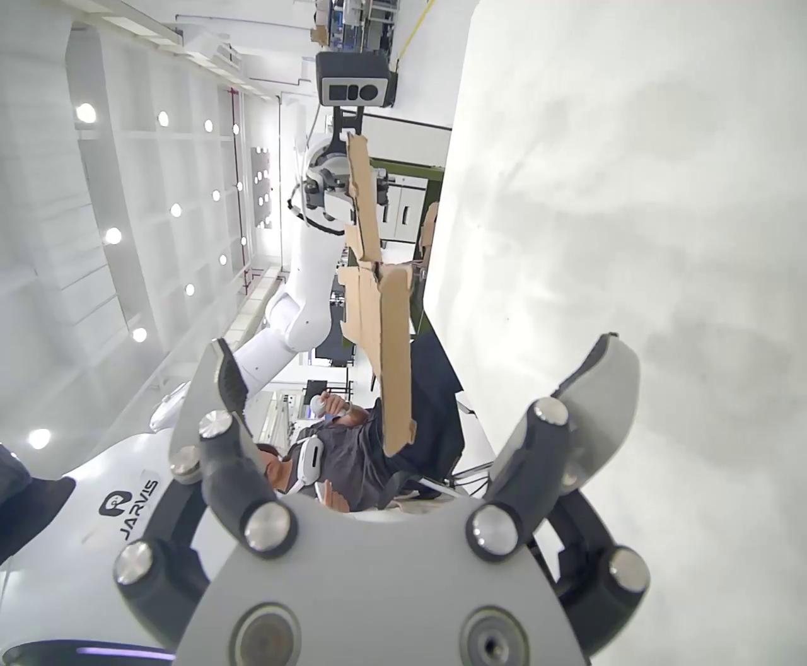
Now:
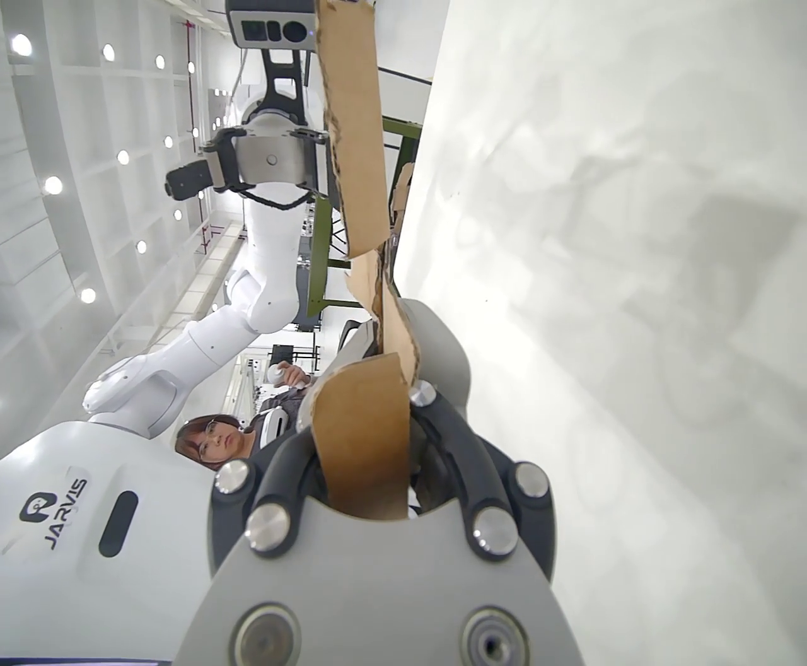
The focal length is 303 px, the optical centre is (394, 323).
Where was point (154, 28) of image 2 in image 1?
[202, 96]
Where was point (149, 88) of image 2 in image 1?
[199, 149]
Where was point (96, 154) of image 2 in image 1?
[152, 208]
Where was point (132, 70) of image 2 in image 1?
[184, 134]
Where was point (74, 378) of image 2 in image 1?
[123, 412]
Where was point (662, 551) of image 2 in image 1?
[669, 523]
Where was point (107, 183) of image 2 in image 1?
[161, 233]
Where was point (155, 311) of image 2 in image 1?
[199, 348]
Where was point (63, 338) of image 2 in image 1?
[116, 374]
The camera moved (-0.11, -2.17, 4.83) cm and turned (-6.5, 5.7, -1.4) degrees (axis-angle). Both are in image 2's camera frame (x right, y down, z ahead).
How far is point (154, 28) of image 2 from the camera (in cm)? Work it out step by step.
Match in image 1: (202, 96)
Lens distortion: too large to triangulate
Estimated depth ≈ 471.3 cm
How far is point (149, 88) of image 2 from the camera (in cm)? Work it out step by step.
Match in image 1: (199, 149)
Lens distortion: too large to triangulate
Estimated depth ≈ 491.4 cm
